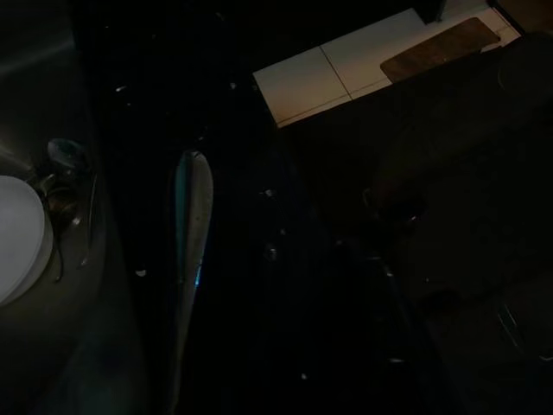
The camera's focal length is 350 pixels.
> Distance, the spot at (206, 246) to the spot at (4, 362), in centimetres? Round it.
approximately 33 cm
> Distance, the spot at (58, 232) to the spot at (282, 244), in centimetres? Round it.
approximately 33 cm
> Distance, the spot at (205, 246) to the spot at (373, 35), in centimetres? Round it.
approximately 107 cm
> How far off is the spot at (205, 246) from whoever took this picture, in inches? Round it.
approximately 4 in
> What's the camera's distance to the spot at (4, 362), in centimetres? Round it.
approximately 31 cm
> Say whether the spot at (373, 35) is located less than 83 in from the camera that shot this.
yep
